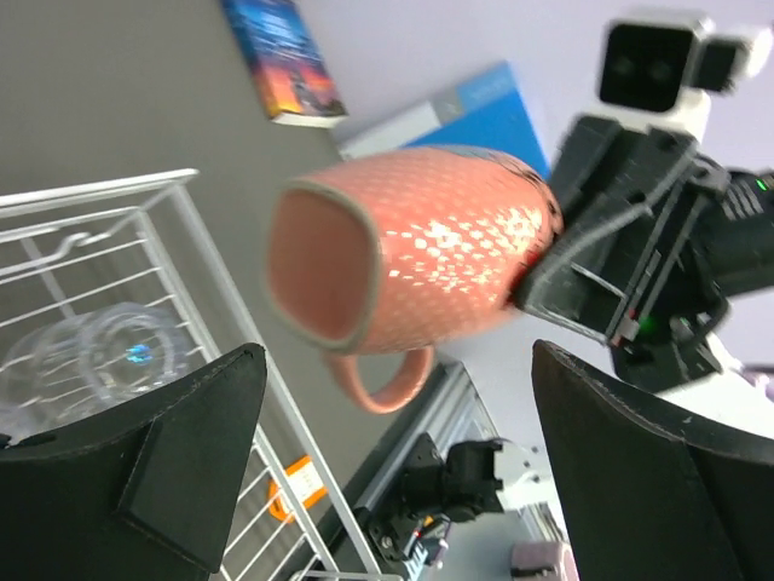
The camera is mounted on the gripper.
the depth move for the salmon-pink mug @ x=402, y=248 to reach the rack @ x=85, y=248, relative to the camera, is farther
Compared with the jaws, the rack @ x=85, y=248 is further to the left in the image.
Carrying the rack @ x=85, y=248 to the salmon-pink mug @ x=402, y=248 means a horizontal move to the right in the frame.
